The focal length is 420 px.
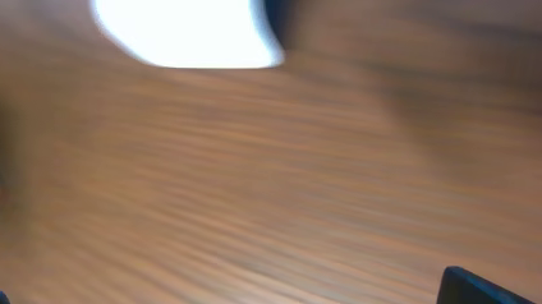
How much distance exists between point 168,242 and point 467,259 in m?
0.164

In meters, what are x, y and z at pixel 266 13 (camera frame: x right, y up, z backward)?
(-0.003, 0.083, -0.254)

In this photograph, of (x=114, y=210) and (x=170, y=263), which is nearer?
(x=170, y=263)

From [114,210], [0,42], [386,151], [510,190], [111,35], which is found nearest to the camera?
[510,190]

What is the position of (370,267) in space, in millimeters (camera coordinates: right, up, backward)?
(48, -58, -213)

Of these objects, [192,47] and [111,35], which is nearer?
[192,47]

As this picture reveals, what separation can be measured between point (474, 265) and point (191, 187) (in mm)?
155

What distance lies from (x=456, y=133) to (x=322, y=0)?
0.102 m

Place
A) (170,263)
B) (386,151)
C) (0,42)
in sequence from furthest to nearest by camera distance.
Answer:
(0,42) > (170,263) > (386,151)

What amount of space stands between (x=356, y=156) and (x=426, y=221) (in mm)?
46

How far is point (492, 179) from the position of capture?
0.201 m

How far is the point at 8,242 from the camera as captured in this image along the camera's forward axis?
0.310 meters

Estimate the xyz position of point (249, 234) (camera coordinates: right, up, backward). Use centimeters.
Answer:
(-1.3, -4.7, -23.8)

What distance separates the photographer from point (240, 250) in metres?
0.238

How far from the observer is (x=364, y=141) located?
0.731 feet

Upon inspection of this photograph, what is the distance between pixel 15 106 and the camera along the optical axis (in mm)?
328

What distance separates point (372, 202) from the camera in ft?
0.713

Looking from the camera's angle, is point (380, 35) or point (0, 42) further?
point (0, 42)

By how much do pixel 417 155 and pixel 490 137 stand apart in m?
0.031

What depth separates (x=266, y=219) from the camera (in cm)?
23.6

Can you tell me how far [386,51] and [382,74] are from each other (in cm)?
1.2

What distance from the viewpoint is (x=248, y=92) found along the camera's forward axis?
0.251 metres

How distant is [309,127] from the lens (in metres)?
0.234
